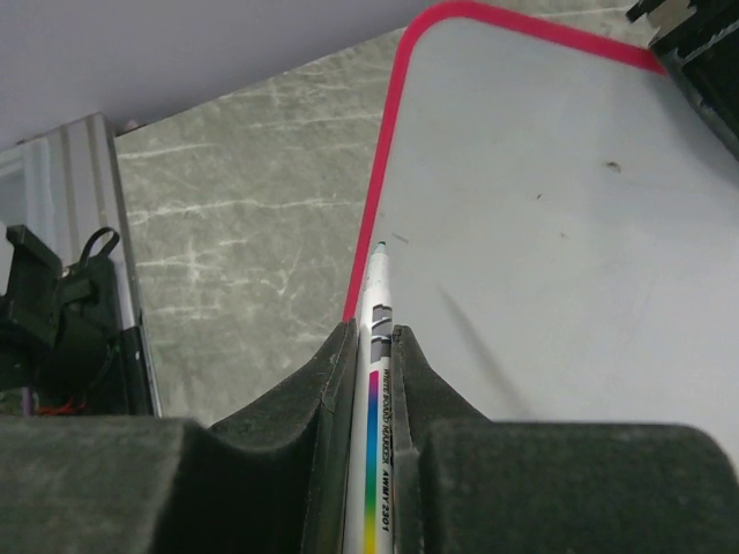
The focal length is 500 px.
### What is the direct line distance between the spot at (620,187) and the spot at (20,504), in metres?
Approx. 0.184 metres

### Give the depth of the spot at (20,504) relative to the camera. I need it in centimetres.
Approx. 3.1 centimetres

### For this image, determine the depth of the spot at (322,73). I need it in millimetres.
Approx. 548 millimetres

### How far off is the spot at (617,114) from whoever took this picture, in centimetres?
Approx. 16.4 centimetres

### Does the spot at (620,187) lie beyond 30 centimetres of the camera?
No

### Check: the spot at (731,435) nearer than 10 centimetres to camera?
No

